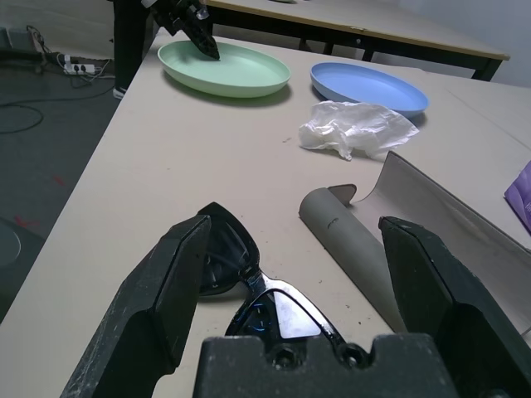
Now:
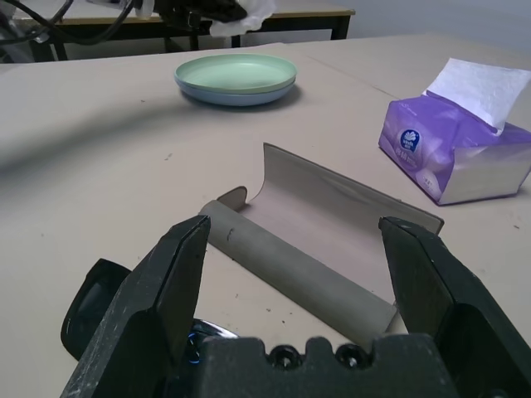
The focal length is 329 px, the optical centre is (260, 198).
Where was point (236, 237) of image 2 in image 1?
[337, 227]
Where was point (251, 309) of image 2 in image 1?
[332, 300]
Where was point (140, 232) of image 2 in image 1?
[246, 195]
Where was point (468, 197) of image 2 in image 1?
out of view
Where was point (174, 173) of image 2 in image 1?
[288, 155]
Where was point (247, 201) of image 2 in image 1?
[352, 201]
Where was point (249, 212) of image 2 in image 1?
[353, 211]
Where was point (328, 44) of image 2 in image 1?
[471, 82]
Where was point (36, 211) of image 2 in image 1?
[167, 148]
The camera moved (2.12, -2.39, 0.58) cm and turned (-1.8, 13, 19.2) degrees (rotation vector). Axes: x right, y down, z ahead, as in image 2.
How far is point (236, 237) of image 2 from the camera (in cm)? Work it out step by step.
Match in image 1: (337, 227)
Lens distortion: small
With the camera's turn undone = (337, 227) rotated by (1.8, -13, -19.2) degrees = (266, 202)
Parallax in y = 202 - 237 = -35 px
Pixels from centre = 202 - 198 = 4 px
Depth = (focal length × move down - pixels from centre × move ahead) / parallax = (329 × (-2.39) - 4 × 0.58) / (-35) = (-786.31 - 2.32) / (-35) = -788.63 / (-35) = 22.5 cm
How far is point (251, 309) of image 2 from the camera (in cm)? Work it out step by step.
Match in image 1: (332, 300)
Lens distortion: small
With the camera's turn undone = (332, 300) rotated by (1.8, -13, -19.2) degrees = (284, 270)
Parallax in y = 270 - 309 = -39 px
Pixels from centre = 270 - 198 = 72 px
Depth = (focal length × move down - pixels from centre × move ahead) / parallax = (329 × (-2.39) - 72 × 0.58) / (-39) = (-786.31 - 41.76) / (-39) = -828.07 / (-39) = 21.2 cm
